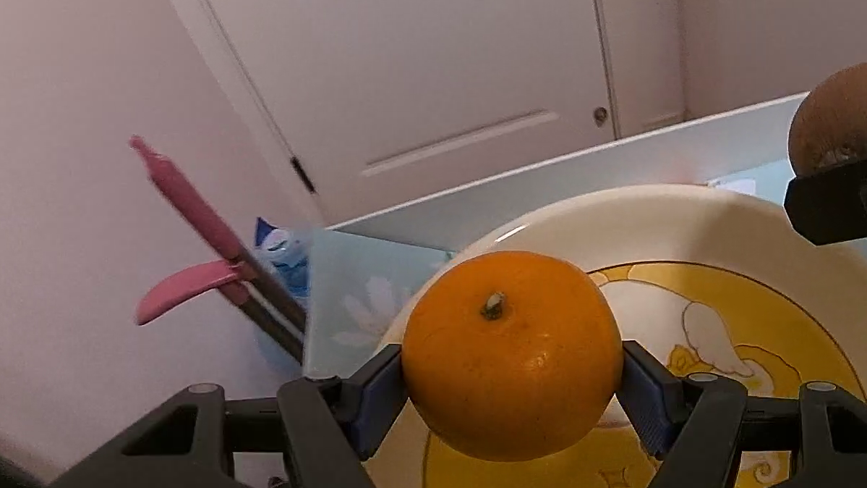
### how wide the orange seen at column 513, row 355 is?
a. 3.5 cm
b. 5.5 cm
b

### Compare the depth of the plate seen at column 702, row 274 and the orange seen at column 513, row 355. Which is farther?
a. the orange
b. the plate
b

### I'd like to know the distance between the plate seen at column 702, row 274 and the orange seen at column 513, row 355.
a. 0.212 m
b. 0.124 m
b

